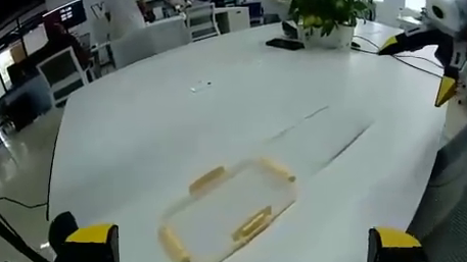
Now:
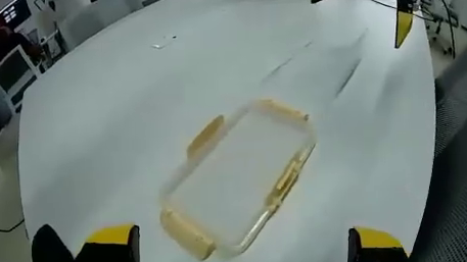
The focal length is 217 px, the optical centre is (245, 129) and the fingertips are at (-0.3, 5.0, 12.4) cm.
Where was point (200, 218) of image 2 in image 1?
[185, 238]
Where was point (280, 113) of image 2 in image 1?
[272, 172]
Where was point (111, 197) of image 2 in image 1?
[125, 207]
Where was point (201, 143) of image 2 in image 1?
[202, 184]
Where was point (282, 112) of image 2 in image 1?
[274, 171]
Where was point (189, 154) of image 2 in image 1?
[191, 191]
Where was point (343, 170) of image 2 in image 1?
[309, 228]
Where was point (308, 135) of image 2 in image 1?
[290, 193]
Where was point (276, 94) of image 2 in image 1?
[275, 153]
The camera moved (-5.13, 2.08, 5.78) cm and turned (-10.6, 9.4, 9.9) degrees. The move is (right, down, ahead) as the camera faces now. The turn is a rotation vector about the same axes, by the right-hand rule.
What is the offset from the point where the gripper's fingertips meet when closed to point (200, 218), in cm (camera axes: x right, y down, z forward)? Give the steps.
Same point in image 1: (185, 238)
Lens distortion: large, but it mostly cancels out here
Without the rotation = (185, 238) rotated by (10.6, -9.4, -9.9) degrees = (167, 207)
Shift in x = 167 - 200 = -33 px
Pixels from centre = 167 - 245 = -78 px
Depth = (focal length * move right - pixels from centre * move ahead) / shift = (217 * (-5.13) - (-78) * 5.78) / (-33) = (-1113.21 - (-450.84)) / (-33) = -662.37 / (-33) = 20.1 cm
Right of the camera: about -4.5 cm
Down from the camera: about 8.8 cm
Offset = (right, down, depth) - fingertips = (-4.5, 8.8, 20.1) - (-0.3, 5.0, 12.4) = (-4.2, 3.8, 7.7) cm
Between the fingers? no
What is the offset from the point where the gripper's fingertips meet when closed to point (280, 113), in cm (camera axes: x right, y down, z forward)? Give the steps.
Same point in image 1: (272, 172)
Lens distortion: small
Without the rotation = (272, 172) rotated by (10.6, -9.4, -9.9) degrees = (240, 129)
Shift in x = 240 - 280 = -40 px
Pixels from centre = 240 - 245 = -5 px
Depth = (focal length * move right - pixels from centre * move ahead) / shift = (217 * (-5.13) - (-5) * 5.78) / (-40) = (-1113.21 - (-28.9)) / (-40) = -1084.31 / (-40) = 27.1 cm
Right of the camera = (x - centre x) * depth / focal length = (280 - 245) * 27.1 / 217 = 4.4 cm
Down from the camera = (y - centre y) * depth / focal length = (113 - 129) * 27.1 / 217 = -2.0 cm
Offset = (right, down, depth) - fingertips = (4.4, -2.0, 27.1) - (-0.3, 5.0, 12.4) = (4.7, -7.0, 14.7) cm
Between the fingers? no
